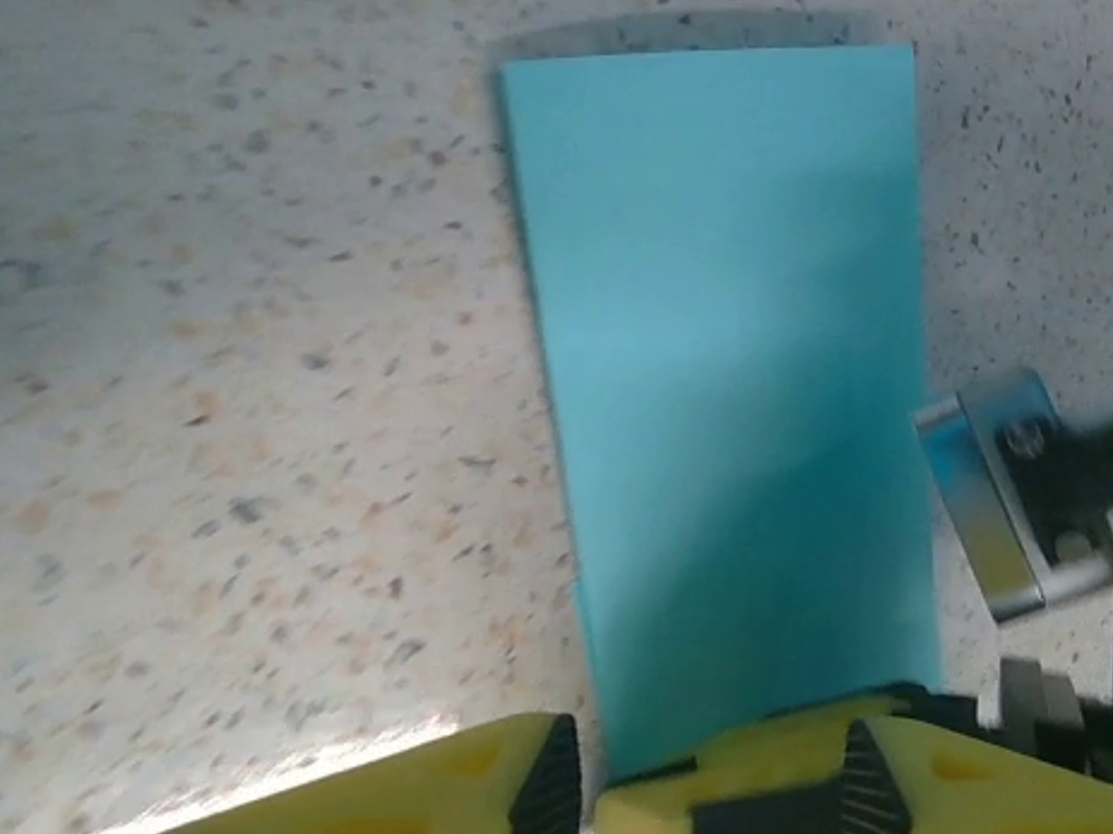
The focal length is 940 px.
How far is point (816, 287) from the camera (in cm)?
21.7
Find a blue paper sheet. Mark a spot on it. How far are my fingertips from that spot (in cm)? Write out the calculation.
Where the fingertips would meet: at (712, 758), depth ≈ 9.3 cm
Blue paper sheet: at (717, 200), depth ≈ 19.8 cm
Forward = object depth - fingertip depth = 19.8 - 9.3 = 10.5 cm
Right of the fingertips ≈ 0.3 cm
Down from the fingertips ≈ -7.9 cm
Straight-line distance = √(forward² + right² + down²) = √(10.5² + 0.3² + (-7.9)²) = 13.1 cm
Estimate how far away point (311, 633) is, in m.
0.158
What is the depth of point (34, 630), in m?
0.134
